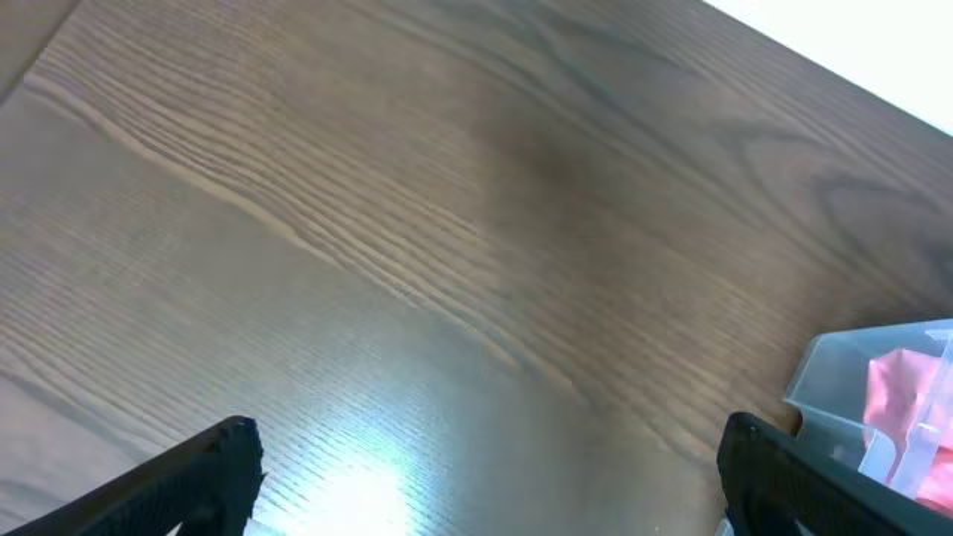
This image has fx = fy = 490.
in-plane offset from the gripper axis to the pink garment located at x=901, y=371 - 289 millimetres right, 134 millimetres down
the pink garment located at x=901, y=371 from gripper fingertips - 371 millimetres
